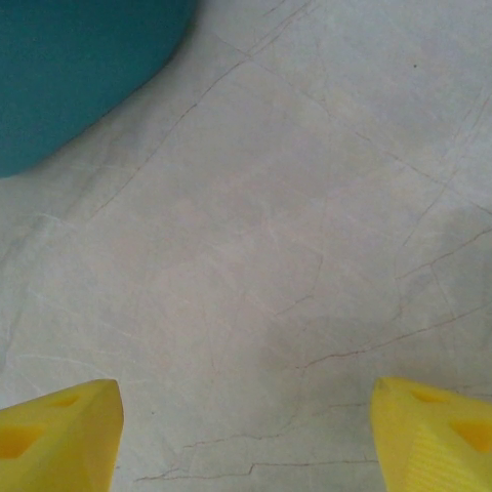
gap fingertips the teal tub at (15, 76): 3.9 in
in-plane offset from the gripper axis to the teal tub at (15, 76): left 2.3 in; up 2.6 in
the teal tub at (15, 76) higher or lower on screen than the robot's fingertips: higher
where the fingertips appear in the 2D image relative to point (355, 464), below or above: above
